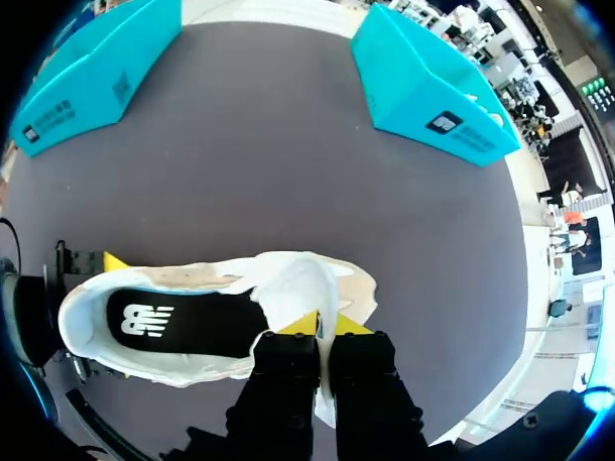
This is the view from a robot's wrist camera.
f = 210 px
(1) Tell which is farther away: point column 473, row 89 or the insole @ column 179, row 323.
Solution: point column 473, row 89
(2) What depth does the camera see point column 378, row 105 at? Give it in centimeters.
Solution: 28.4 cm
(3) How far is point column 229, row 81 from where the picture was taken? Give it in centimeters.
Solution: 25.2 cm
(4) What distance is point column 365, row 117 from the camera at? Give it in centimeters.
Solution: 30.4 cm
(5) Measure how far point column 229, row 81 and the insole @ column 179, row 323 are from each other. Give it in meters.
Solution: 0.325 m
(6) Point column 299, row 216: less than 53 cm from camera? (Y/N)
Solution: Y
